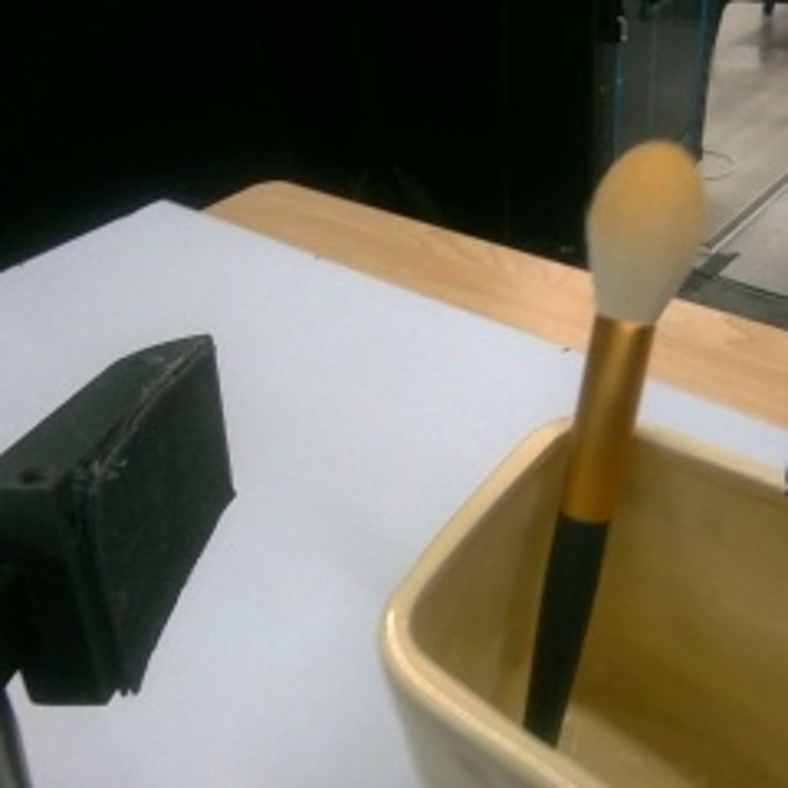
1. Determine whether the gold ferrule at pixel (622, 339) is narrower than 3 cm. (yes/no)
yes
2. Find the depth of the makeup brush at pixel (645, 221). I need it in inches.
5.6 in or so.
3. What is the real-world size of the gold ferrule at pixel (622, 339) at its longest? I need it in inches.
Probably 1.8 in.
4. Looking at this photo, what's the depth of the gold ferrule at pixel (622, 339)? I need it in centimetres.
15.1 cm, roughly.
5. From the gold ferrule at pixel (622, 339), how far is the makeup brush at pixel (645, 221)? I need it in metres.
0.025 m
